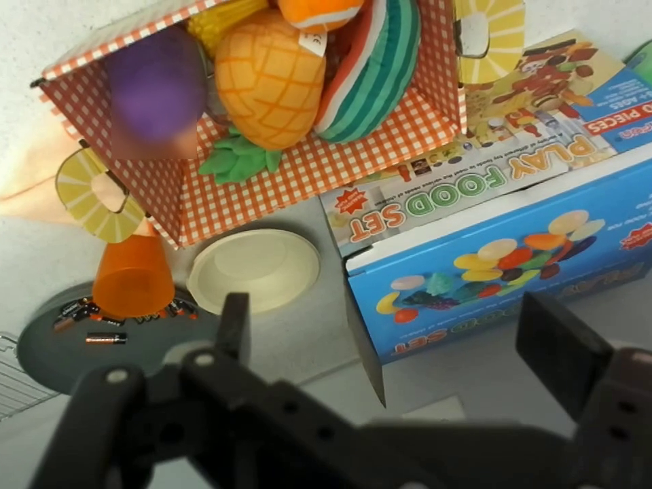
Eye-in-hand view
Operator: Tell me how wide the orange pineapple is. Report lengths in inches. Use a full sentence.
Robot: The estimated width of the orange pineapple is 3.5 in.
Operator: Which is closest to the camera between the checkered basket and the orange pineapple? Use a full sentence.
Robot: Of the checkered basket and the orange pineapple, the camera is closer to the orange pineapple.
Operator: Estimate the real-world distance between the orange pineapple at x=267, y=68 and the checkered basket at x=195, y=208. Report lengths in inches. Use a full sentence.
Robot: The distance from the orange pineapple at x=267, y=68 to the checkered basket at x=195, y=208 is 6.2 in.
